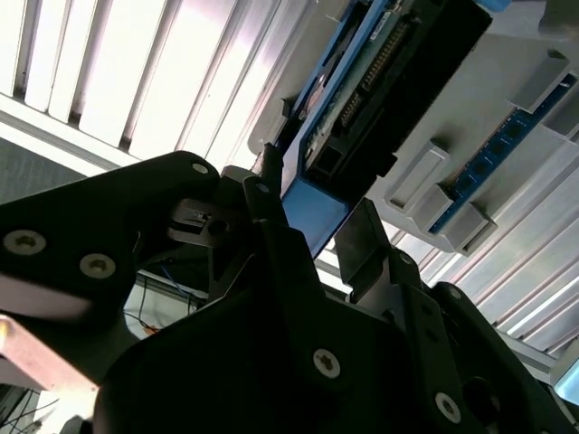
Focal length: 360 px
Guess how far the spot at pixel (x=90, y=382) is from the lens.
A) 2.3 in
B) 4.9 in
A) 2.3 in
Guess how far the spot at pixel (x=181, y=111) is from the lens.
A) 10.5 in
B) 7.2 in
A) 10.5 in
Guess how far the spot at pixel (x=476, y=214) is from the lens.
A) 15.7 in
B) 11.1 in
B) 11.1 in
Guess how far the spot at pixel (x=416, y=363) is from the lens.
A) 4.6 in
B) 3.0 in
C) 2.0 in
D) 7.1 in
B) 3.0 in
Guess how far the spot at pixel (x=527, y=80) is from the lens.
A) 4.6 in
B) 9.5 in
B) 9.5 in
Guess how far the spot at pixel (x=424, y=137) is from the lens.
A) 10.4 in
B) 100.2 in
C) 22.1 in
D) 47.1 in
A) 10.4 in
